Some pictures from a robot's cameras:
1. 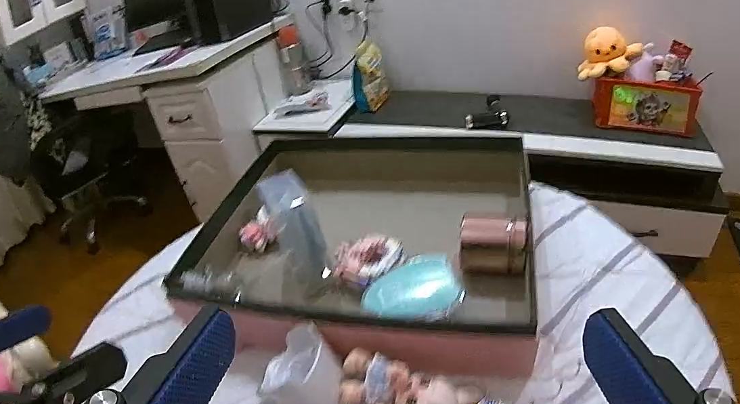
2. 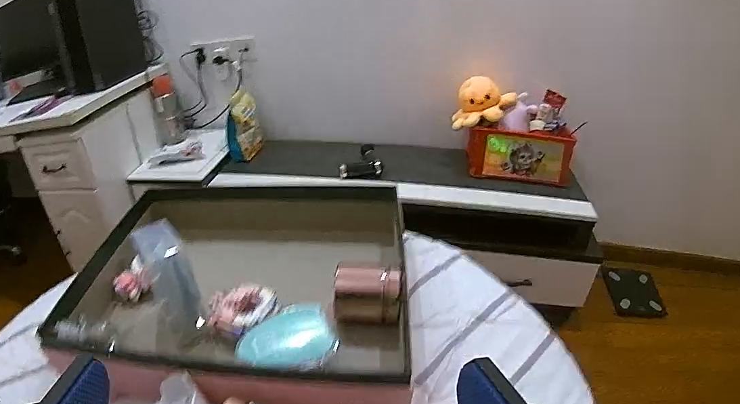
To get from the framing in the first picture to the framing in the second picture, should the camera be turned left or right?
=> right
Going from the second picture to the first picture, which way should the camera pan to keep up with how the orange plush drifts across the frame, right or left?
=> right
